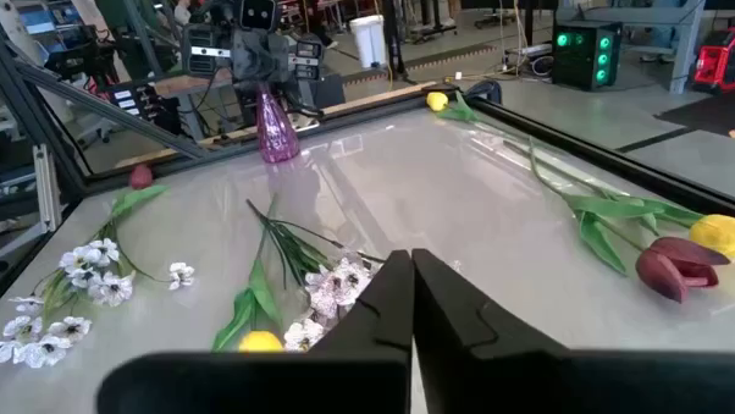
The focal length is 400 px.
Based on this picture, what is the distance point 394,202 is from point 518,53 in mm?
4166

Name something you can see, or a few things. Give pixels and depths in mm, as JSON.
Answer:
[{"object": "purple vase", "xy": [277, 132], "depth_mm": 654}]

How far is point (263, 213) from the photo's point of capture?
517 millimetres

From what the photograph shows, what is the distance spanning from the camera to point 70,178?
0.676m

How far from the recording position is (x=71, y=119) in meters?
0.712

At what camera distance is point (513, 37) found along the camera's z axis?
14.395 feet

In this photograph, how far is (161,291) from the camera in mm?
405

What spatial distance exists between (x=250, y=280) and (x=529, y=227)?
10.89 inches

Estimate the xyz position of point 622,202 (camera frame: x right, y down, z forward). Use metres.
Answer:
(0.244, -0.005, 0.377)

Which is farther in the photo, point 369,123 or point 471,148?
point 369,123

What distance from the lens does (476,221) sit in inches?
16.27

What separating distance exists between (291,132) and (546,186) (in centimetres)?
41.3

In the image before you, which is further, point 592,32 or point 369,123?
point 592,32

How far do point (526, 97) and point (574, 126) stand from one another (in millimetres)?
778

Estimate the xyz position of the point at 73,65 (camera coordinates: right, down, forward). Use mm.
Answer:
(-1344, -648, 1773)

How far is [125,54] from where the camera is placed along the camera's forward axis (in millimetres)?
1940

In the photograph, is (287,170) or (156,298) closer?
(156,298)

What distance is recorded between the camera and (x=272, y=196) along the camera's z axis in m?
0.555
